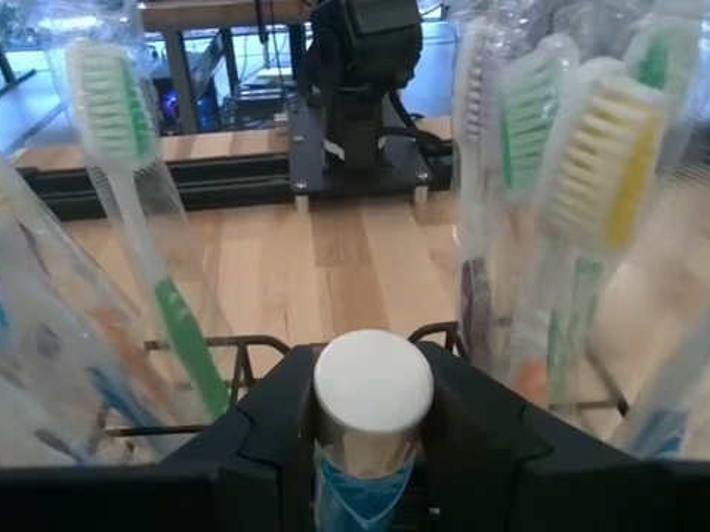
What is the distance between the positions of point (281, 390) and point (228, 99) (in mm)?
2653

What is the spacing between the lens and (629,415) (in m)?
0.106

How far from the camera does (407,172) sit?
0.431 metres

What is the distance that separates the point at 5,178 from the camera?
104 mm

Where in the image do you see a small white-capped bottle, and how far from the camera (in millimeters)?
(372, 387), 84 millimeters

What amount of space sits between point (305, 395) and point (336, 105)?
35.2 centimetres

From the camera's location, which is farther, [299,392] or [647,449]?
[647,449]

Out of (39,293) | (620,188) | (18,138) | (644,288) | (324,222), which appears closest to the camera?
(620,188)

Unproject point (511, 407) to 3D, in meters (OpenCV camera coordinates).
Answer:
(0.024, 0.022, 0.075)

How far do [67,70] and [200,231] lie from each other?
0.300 m

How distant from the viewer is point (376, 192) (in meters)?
0.426

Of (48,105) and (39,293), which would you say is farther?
(48,105)

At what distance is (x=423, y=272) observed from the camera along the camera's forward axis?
1.154ft

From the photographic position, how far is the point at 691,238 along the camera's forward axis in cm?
37.9

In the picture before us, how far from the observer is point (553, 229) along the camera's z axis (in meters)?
0.089

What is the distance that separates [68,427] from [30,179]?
1.474 ft

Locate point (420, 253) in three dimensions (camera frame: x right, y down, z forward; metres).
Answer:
(0.050, -0.009, 0.370)

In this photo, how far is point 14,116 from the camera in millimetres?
3046
